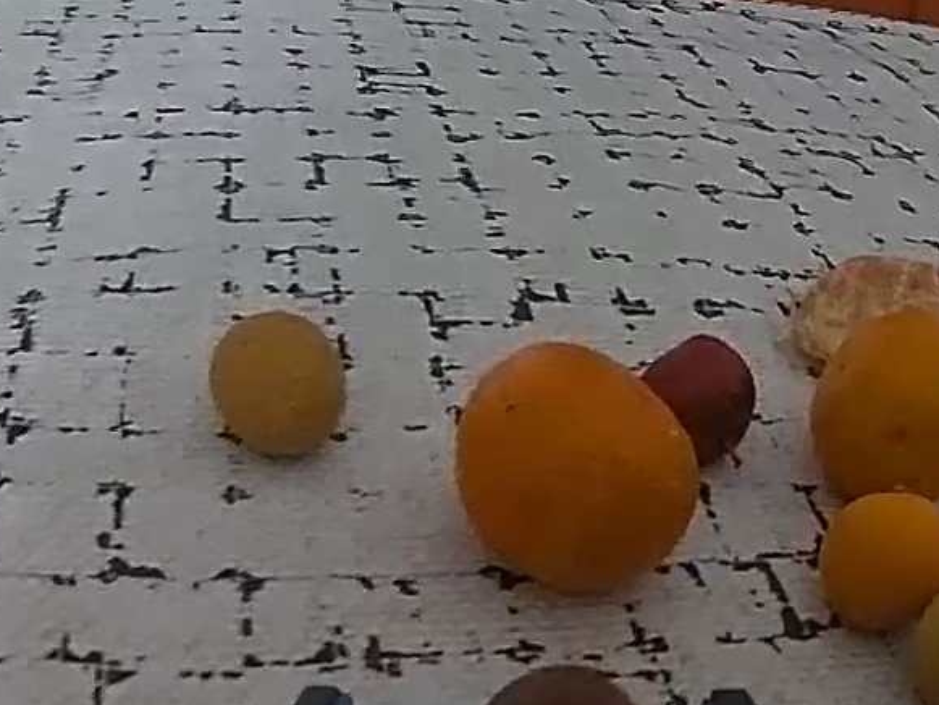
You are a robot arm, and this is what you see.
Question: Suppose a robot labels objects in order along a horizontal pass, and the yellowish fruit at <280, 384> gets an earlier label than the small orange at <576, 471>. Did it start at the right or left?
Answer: left

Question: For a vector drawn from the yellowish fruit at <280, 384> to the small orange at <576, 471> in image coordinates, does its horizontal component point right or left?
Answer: right

